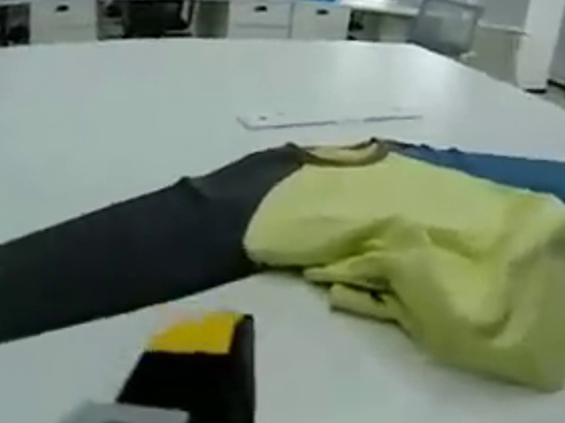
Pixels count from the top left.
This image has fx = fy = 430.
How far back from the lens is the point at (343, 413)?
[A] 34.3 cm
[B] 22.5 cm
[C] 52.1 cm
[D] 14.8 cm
B
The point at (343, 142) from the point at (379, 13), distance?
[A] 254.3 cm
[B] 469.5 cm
A
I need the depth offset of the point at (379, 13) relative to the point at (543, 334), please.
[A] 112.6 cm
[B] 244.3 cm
B
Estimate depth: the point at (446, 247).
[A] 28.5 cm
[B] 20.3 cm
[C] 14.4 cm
A
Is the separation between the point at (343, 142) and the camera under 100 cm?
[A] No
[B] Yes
B
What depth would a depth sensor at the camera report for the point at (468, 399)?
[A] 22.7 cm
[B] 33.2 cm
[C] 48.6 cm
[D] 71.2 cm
A
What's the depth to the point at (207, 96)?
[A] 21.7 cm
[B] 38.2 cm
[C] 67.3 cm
C
